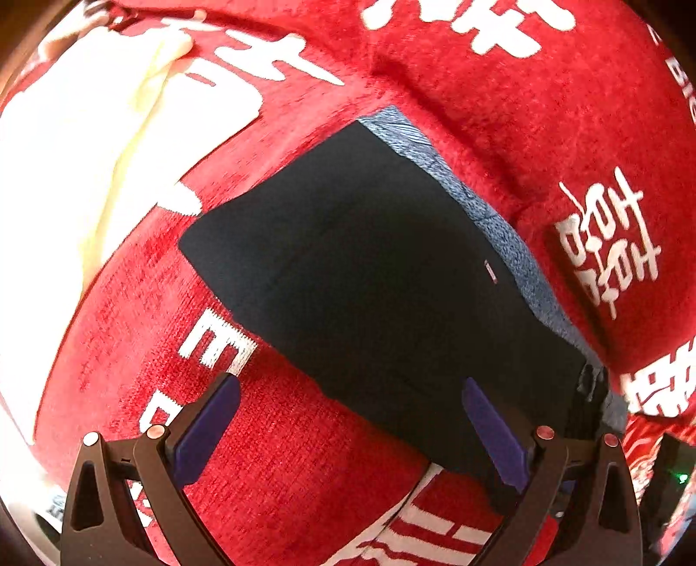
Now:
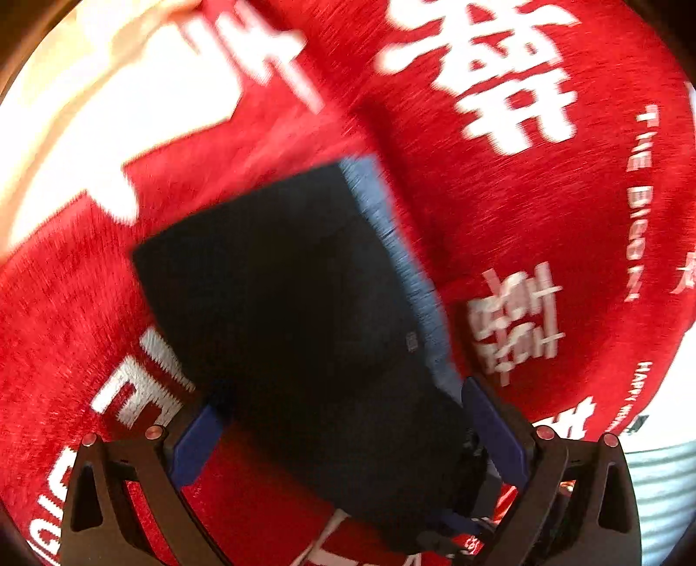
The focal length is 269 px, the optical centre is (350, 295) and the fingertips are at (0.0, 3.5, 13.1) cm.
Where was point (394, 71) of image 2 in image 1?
[383, 23]
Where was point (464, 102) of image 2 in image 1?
[457, 25]
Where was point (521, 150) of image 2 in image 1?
[535, 49]
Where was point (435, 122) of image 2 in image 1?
[444, 53]
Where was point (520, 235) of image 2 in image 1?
[578, 141]
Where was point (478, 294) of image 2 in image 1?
[560, 214]
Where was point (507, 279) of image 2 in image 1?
[586, 193]
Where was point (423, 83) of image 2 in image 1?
[413, 22]
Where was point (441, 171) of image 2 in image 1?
[473, 97]
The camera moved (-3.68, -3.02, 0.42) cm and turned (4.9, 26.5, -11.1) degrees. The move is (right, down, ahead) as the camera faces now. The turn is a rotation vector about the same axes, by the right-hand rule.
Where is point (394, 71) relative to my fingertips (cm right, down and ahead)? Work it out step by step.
In image 1: (383, 23)
Lens distortion: too large to triangulate
Depth ≈ 16.9 cm
Right of the camera ≈ 3.8 cm
Down from the camera ≈ -19.3 cm
Offset = (right, down, depth) − fingertips = (3.8, -19.3, 16.9) − (0.0, 3.5, 13.1) = (3.8, -22.8, 3.8) cm
If I closed now, would that point be between the fingertips? no
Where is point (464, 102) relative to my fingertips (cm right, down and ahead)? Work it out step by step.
In image 1: (457, 25)
Lens distortion: too large to triangulate
Depth ≈ 17.1 cm
Right of the camera ≈ 9.8 cm
Down from the camera ≈ -16.6 cm
Offset = (right, down, depth) − fingertips = (9.8, -16.6, 17.1) − (0.0, 3.5, 13.1) = (9.8, -20.1, 4.0) cm
If I closed now, would that point be between the fingertips? no
